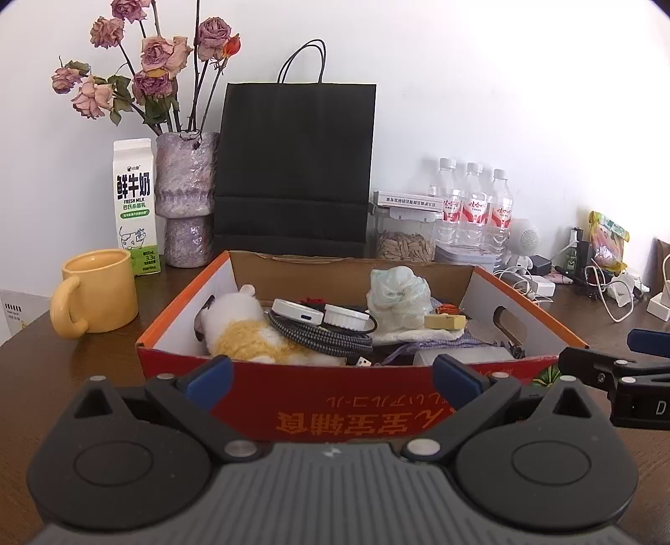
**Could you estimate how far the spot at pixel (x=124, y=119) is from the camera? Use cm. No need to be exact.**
51cm

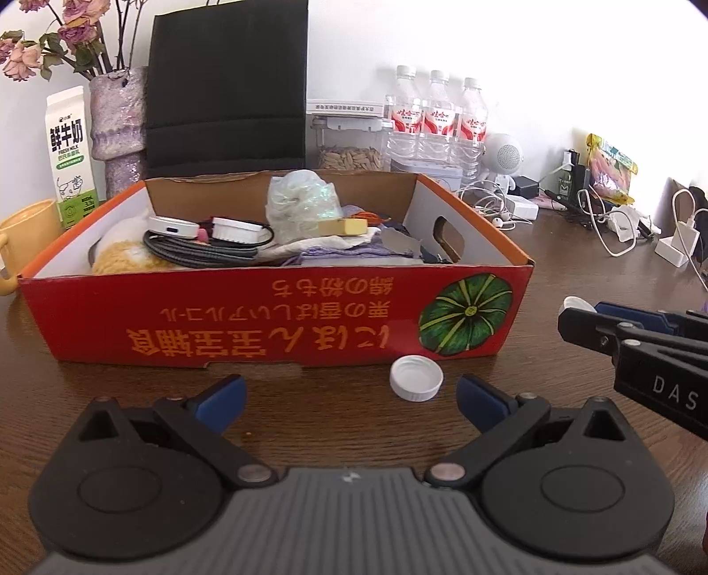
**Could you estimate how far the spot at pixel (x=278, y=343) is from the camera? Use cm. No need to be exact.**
18cm

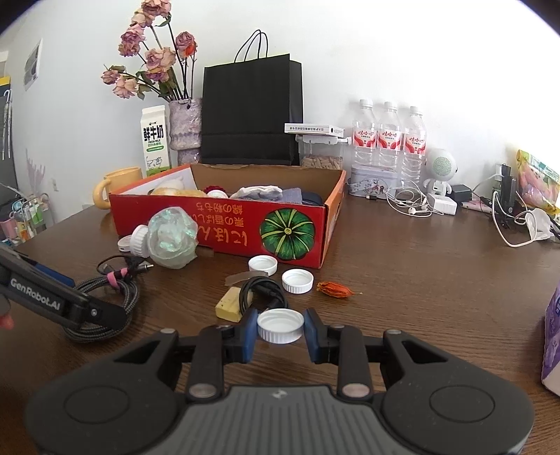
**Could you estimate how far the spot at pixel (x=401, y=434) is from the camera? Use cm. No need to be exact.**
4cm

